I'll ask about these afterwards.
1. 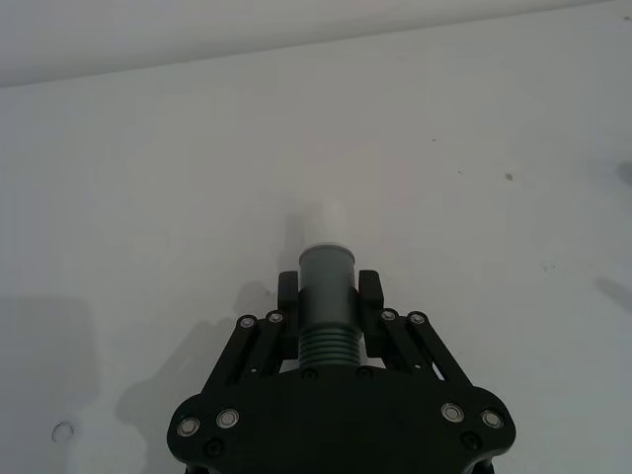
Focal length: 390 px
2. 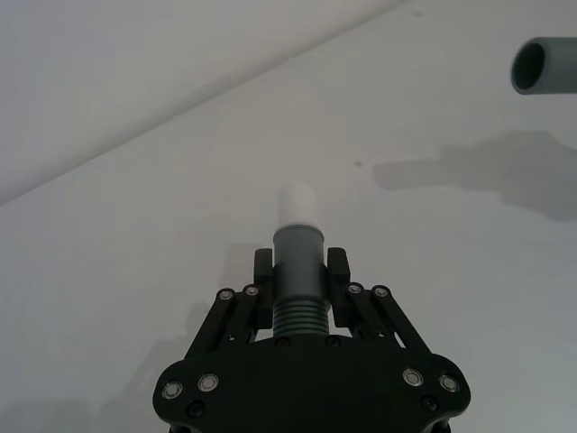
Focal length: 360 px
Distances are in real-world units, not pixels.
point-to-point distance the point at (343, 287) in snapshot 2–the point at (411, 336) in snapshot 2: 1.4in.
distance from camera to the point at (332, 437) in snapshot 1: 3.6in.
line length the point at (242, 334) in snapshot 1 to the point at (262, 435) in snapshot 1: 1.8in.
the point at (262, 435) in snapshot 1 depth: 3.6in.
